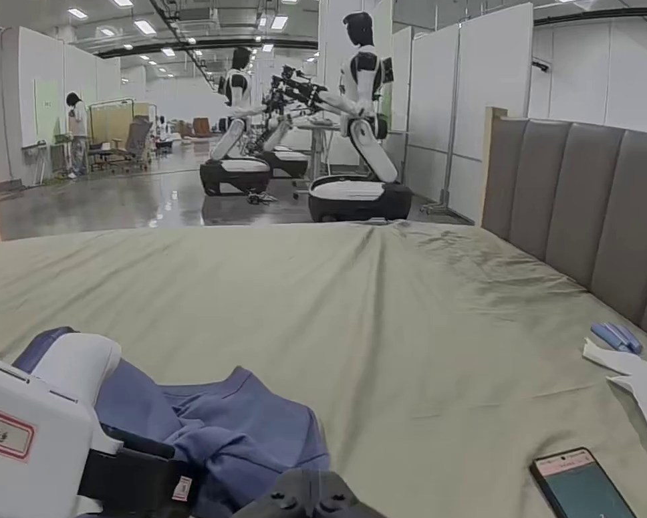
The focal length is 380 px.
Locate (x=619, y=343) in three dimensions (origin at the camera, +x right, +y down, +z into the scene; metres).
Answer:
(0.481, 0.116, 0.487)

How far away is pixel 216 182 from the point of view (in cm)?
380.9

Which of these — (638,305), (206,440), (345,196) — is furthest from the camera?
(345,196)

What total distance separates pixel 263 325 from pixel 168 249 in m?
0.421

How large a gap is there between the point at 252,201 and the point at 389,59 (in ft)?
6.006

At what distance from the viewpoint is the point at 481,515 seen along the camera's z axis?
0.238 meters

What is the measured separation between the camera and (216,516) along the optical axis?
0.223m

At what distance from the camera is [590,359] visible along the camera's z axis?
1.486 feet

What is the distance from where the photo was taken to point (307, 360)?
1.428ft

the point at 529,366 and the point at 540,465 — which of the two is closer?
the point at 540,465

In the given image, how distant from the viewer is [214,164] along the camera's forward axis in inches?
149.25

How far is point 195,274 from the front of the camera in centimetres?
67.6

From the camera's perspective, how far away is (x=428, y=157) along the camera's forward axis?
12.490 feet

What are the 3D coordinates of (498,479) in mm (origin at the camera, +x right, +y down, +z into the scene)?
(157, 186, 272)

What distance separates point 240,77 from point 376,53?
169.2cm

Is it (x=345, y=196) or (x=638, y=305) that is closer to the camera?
(x=638, y=305)

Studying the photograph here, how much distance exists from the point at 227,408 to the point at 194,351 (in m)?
0.139

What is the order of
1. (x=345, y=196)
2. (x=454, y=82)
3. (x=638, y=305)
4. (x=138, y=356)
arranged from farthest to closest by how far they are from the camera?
1. (x=454, y=82)
2. (x=345, y=196)
3. (x=638, y=305)
4. (x=138, y=356)

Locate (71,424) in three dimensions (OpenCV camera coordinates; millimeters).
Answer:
(-119, 74, 141)

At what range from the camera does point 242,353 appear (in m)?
0.444

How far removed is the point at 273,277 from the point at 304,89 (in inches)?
76.98

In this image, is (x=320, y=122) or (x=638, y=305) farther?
(x=320, y=122)

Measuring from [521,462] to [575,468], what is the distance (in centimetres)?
5.8
